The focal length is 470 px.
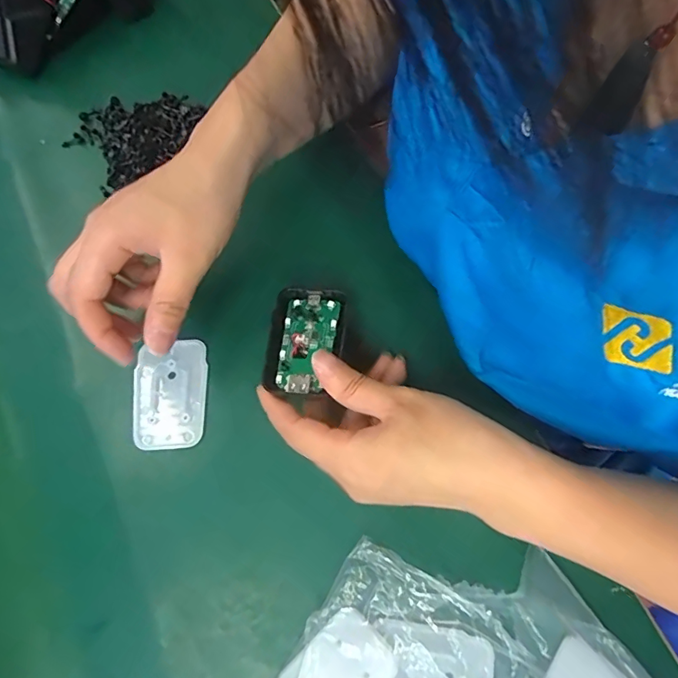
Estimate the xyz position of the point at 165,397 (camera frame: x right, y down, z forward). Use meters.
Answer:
(-0.110, 0.037, 0.300)

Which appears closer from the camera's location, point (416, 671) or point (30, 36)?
point (416, 671)

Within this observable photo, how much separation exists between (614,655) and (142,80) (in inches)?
21.67

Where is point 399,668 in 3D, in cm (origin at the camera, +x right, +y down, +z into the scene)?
(3.2, 17.4, 24.3)

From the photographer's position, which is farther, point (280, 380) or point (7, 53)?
point (7, 53)

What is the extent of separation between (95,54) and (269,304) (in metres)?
0.273

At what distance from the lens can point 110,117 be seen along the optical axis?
1.219ft

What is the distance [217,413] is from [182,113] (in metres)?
0.239

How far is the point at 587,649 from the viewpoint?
9.64 inches

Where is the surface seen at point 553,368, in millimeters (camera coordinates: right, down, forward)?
(101, 14, 217)

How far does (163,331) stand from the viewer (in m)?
0.259

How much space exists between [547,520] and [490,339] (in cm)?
9.0

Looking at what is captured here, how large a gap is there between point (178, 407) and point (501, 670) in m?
0.237

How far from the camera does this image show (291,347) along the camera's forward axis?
0.904ft

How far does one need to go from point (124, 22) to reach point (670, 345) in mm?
473

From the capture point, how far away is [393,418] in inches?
8.76

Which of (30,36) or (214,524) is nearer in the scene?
(214,524)

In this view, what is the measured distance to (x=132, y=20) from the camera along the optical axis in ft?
1.334

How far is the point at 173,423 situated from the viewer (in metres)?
0.296

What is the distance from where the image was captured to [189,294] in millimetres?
259

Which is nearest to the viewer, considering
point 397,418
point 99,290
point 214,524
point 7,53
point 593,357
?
point 593,357

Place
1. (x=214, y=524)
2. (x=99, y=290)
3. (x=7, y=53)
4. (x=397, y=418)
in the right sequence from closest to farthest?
(x=397, y=418), (x=99, y=290), (x=214, y=524), (x=7, y=53)

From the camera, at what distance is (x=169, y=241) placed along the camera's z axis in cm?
24.2
